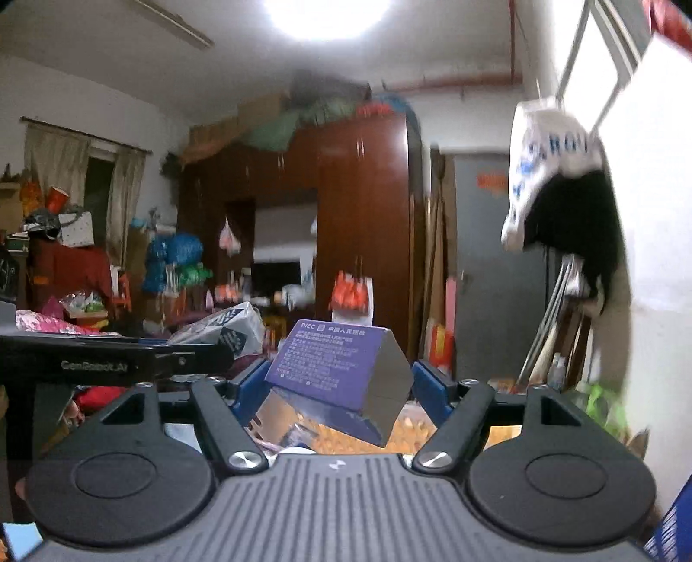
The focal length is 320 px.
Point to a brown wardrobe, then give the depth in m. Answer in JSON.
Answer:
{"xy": [359, 225], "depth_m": 2.466}

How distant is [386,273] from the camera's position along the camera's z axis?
238.4 centimetres

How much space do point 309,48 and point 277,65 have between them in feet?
1.47

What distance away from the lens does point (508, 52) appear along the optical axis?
2037mm

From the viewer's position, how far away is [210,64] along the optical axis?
2616 millimetres

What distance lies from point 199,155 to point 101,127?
1375 mm

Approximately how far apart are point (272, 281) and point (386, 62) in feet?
8.17

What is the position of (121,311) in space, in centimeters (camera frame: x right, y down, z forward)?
(-234.9, 23.8, 284.2)

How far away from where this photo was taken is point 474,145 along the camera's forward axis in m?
2.56

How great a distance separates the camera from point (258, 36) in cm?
226.8

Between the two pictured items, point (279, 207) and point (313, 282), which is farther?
point (279, 207)

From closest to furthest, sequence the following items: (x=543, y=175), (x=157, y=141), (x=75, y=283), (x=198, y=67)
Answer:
(x=543, y=175), (x=75, y=283), (x=198, y=67), (x=157, y=141)

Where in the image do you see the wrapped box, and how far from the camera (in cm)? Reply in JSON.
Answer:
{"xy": [229, 329], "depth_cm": 19.3}

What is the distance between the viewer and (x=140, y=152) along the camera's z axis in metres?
3.17

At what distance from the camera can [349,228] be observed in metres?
2.50

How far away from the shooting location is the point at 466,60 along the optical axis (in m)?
2.33

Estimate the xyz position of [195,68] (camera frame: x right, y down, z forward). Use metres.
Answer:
(-1.608, -2.413, 2.632)

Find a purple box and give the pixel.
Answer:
(337, 363)

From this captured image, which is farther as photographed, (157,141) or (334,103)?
(157,141)

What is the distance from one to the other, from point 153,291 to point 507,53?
4182 millimetres
